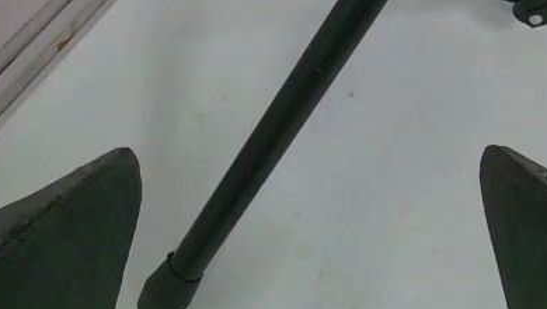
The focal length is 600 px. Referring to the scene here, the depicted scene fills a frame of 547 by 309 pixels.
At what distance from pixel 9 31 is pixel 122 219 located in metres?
0.282

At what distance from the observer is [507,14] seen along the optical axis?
0.320m

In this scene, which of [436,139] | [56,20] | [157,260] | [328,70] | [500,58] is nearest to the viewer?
[328,70]

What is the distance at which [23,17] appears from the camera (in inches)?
15.10

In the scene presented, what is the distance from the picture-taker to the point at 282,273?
25.1 centimetres

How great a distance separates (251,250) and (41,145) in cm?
11.2

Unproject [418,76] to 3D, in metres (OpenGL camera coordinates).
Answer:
(0.074, 0.040, -0.300)

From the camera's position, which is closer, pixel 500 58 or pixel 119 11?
pixel 500 58

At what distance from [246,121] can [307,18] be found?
0.074m

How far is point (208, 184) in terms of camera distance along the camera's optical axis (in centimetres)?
27.4

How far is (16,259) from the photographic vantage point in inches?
3.74

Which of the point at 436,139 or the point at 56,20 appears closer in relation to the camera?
the point at 436,139

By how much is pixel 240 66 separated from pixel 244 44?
15 mm

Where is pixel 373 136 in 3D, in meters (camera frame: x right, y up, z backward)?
(0.048, 0.009, -0.283)

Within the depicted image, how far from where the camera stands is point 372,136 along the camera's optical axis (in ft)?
0.929

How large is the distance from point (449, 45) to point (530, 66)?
0.043 m

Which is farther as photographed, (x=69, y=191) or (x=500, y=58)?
(x=500, y=58)

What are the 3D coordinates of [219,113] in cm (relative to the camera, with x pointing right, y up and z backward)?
(-2.6, 2.1, -29.3)

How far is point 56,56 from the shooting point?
0.325 meters

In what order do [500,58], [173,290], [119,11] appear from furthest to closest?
[119,11] → [500,58] → [173,290]

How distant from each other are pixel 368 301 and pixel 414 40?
0.142 m

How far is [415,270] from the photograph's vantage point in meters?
0.250

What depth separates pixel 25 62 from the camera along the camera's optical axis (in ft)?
1.142
